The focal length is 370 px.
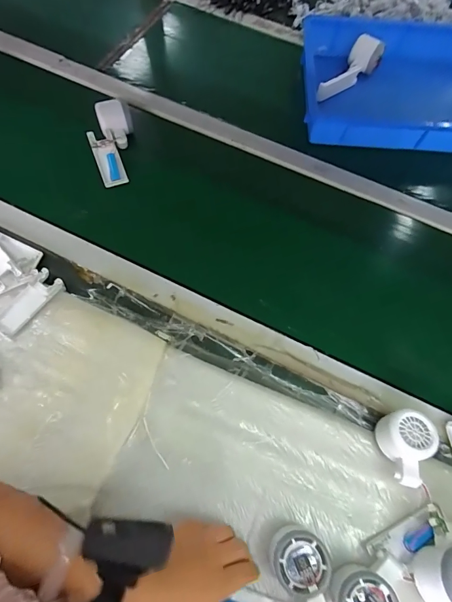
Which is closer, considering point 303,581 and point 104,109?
point 303,581

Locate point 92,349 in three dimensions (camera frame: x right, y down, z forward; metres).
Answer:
(-0.180, 0.066, 0.494)

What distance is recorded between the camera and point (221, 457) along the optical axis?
18.12 inches

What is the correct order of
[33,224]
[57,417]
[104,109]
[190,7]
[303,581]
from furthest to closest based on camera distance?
[190,7] > [104,109] > [33,224] > [57,417] > [303,581]

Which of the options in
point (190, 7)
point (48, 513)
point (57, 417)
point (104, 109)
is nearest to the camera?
point (48, 513)

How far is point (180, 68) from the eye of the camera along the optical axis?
85.2cm

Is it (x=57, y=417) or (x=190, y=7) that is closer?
(x=57, y=417)

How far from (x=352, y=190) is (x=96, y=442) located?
1.907ft

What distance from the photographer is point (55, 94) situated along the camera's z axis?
74.6 cm

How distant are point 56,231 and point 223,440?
40.2 centimetres

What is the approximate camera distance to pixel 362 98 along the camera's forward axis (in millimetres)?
787

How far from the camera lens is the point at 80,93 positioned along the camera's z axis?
734 mm

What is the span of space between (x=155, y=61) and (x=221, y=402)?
0.780 meters

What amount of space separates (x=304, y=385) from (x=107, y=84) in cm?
68.2

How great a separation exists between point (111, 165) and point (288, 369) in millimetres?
457

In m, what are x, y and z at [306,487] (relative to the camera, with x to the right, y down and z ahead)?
(0.099, 0.230, 0.450)

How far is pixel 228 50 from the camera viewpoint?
2.820 ft

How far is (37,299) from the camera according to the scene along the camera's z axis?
1.700 ft

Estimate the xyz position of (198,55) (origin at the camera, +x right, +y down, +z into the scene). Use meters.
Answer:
(-0.064, -0.577, 0.860)

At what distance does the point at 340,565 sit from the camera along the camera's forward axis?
413 mm

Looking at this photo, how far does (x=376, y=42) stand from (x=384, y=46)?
0.074 feet

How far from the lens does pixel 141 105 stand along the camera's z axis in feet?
2.318

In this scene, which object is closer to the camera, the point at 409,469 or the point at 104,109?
the point at 409,469
